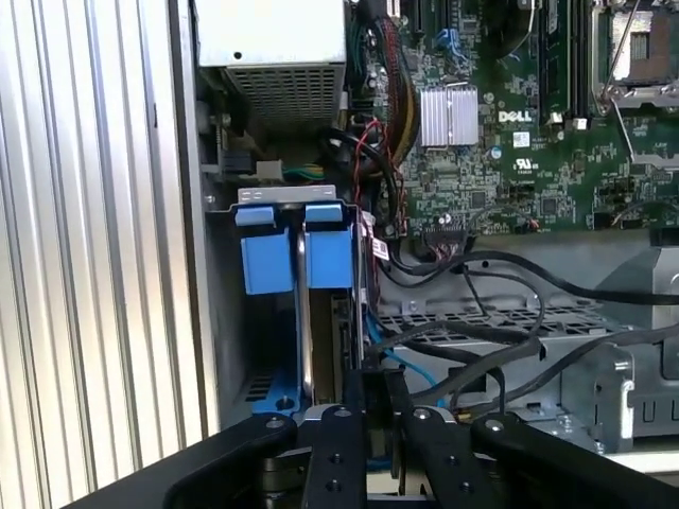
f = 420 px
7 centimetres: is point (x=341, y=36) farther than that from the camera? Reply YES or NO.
YES.
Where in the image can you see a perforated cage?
(x=500, y=315)
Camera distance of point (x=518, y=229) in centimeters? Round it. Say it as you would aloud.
Thirty-three centimetres.
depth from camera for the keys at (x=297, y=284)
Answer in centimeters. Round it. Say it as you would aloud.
Not in the image.
